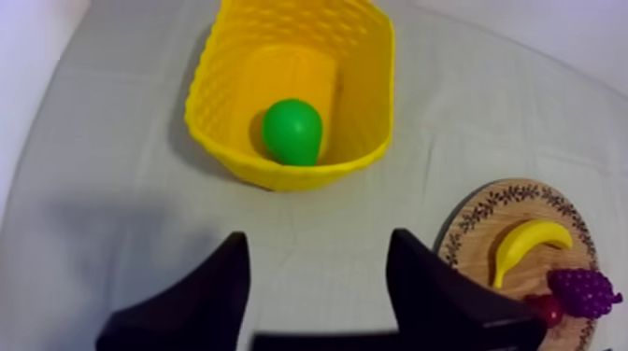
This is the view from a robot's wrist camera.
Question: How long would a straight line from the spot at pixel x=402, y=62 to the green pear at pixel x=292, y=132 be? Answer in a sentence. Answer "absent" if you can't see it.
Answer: Measured point to point, the spot at pixel x=402, y=62 and the green pear at pixel x=292, y=132 are 9.2 inches apart.

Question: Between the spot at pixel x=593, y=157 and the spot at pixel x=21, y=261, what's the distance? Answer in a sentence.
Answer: The distance of the spot at pixel x=593, y=157 from the spot at pixel x=21, y=261 is about 36.1 inches.

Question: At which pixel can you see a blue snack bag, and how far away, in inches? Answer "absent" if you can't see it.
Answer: absent

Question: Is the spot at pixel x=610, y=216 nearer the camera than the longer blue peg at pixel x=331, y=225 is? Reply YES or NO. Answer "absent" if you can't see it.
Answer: absent

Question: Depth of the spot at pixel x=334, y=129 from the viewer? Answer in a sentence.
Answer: From the viewpoint of this photo, the spot at pixel x=334, y=129 is 17.7 inches away.

